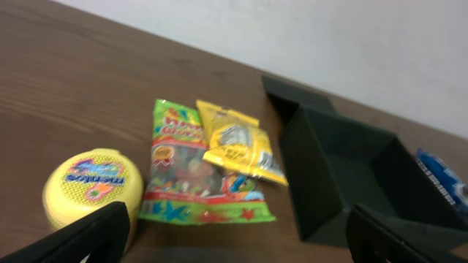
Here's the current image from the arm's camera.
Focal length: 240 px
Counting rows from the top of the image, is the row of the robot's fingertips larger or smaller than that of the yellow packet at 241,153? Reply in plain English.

The row number is larger for the robot's fingertips.

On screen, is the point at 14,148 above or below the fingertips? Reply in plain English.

The point at 14,148 appears above the fingertips in the frame.

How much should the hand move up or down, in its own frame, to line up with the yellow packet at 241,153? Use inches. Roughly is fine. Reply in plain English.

The up/down move of the end effector in its own frame that lines it up with the yellow packet at 241,153 is 3 inches down.

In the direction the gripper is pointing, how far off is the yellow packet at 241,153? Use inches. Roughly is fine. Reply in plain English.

Along the gripper's pointing direction, the yellow packet at 241,153 lies ahead of the fingertips by 7 inches.

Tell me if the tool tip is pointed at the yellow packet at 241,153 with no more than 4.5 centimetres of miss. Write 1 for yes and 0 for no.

0

